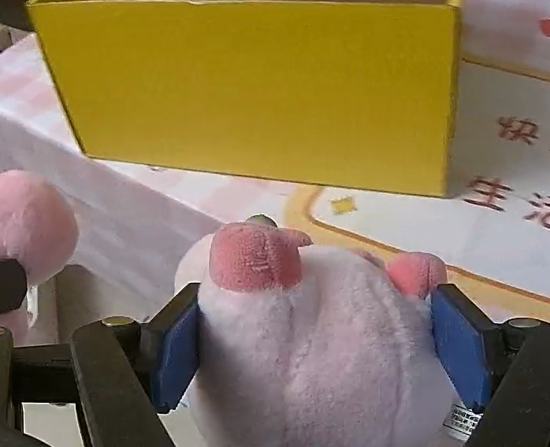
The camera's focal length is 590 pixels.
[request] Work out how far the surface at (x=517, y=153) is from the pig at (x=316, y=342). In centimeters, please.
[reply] 27.5 cm
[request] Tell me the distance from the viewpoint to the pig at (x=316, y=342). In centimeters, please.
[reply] 11.6 cm
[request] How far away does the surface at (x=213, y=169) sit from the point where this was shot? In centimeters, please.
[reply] 36.1 cm
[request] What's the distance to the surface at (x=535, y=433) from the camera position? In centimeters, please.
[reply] 6.3 cm
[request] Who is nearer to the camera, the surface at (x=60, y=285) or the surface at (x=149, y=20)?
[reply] the surface at (x=149, y=20)
